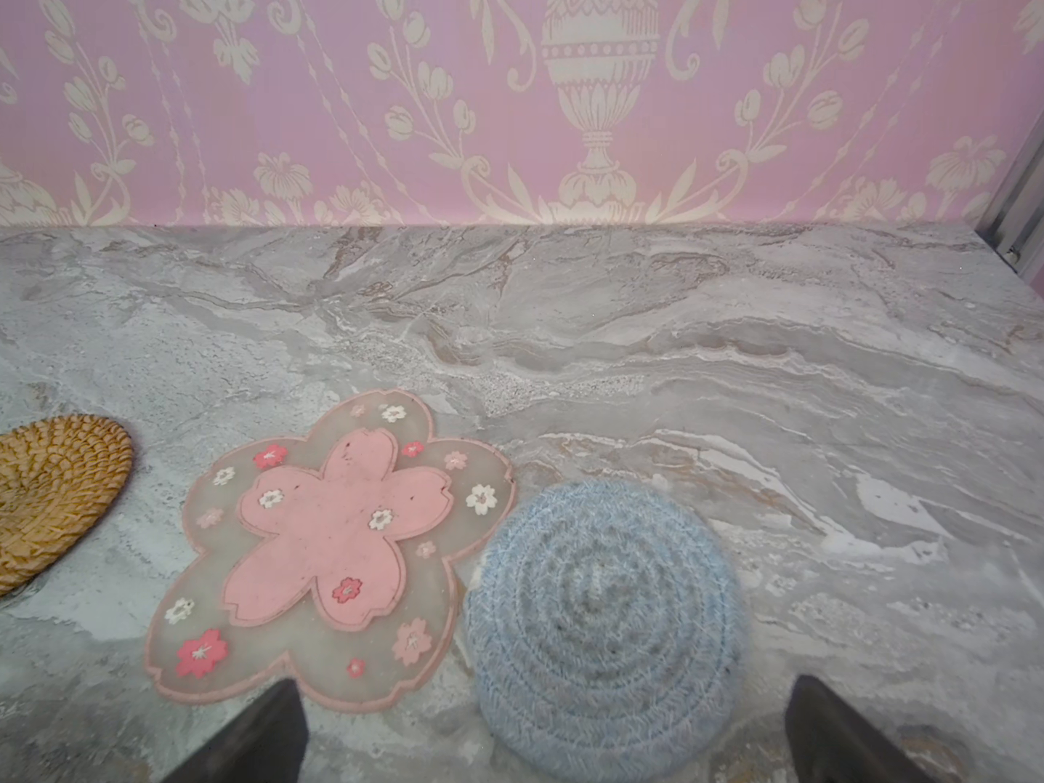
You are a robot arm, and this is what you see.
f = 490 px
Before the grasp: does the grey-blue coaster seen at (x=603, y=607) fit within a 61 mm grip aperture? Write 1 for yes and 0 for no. 0
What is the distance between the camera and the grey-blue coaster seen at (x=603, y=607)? About 187 mm
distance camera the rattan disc About 231 mm
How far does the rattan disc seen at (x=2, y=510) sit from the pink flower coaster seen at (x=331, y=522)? About 161 mm
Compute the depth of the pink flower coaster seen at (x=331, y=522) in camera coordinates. About 221 mm
